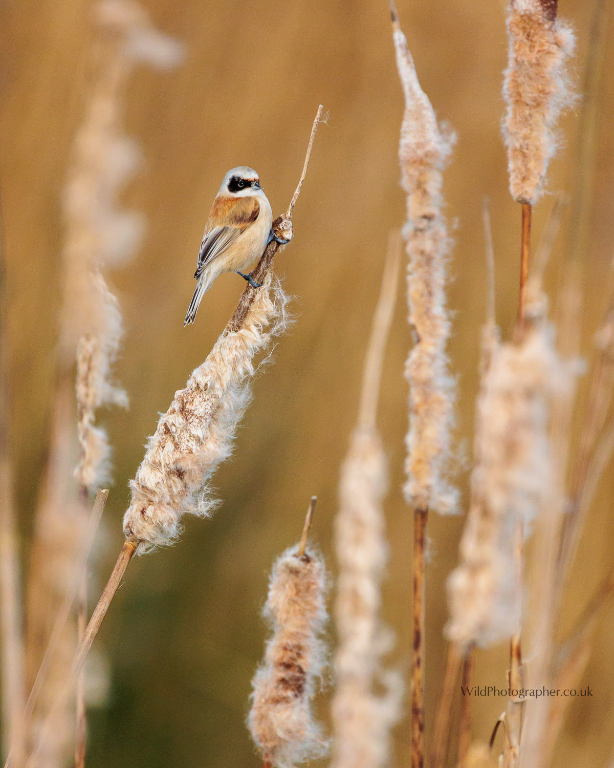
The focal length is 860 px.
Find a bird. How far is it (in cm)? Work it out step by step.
Location: (233, 233)
Edges: (183, 326), (256, 173)
Size in the image = √((256 − 183)² + (326 − 173)²) = 170 px
Actual size ≈ 10.3 cm
Distance from the camera = focal length × actual size / size in the image = 860 × 10.3 / 170 = 52.1 cm
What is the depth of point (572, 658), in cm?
26.1
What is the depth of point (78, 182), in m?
0.264
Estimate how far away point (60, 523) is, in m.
0.268
